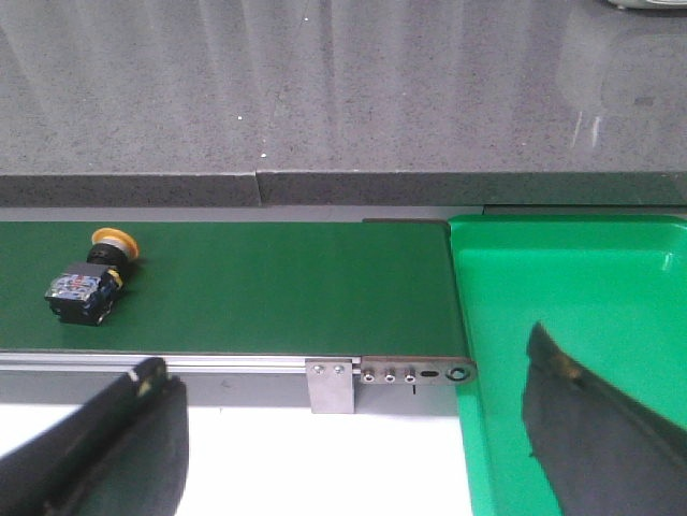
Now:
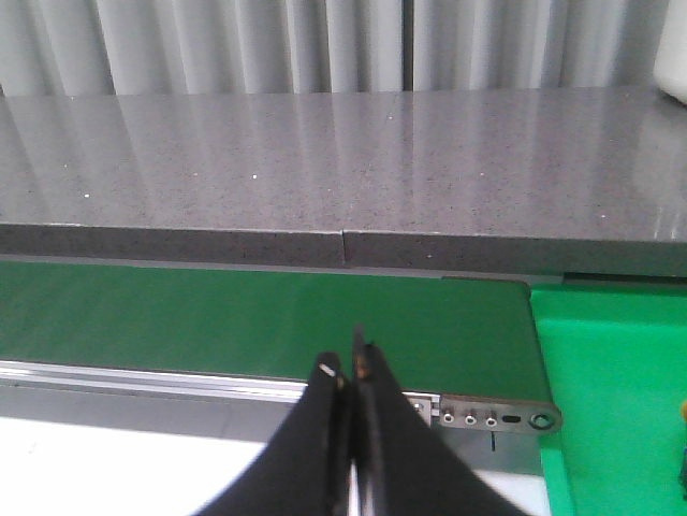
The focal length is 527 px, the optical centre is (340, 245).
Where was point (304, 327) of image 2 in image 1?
[218, 288]
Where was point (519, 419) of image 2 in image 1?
[436, 374]
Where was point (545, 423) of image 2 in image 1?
[461, 375]
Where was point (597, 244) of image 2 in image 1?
[516, 177]
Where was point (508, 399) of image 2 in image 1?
[426, 356]
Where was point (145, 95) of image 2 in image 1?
out of view
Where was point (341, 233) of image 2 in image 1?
[255, 174]
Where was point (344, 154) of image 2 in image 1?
[255, 69]
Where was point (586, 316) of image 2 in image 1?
[504, 245]
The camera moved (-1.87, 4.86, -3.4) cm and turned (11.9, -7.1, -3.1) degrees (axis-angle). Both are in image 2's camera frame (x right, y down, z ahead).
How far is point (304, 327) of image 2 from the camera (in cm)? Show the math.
In image 1: (218, 288)
Lens distortion: small
Without the rotation = (218, 288) rotated by (-11.9, 7.1, 3.1) degrees = (277, 395)
Disparity in y = 395 − 327 = 68 px
Pixels from centre = 395 − 245 = 150 px
Depth = (focal length × move down − pixels from centre × move ahead) ÷ disparity = (527 × 4.86 − 150 × (-3.4)) ÷ 68 = (2561.22 − (-510)) ÷ 68 = 3071.22 ÷ 68 = 45.2 cm
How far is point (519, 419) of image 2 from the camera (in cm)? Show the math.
In image 1: (436, 374)
Lens distortion: small
Without the rotation = (436, 374) rotated by (-11.9, 7.1, 3.1) degrees = (505, 512)
Disparity in y = 512 − 419 = 93 px
Pixels from centre = 512 − 245 = 267 px
Depth = (focal length × move down − pixels from centre × move ahead) ÷ disparity = (527 × 4.86 − 267 × (-3.4)) ÷ 93 = (2561.22 − (-907.8)) ÷ 93 = 3469.02 ÷ 93 = 37.3 cm
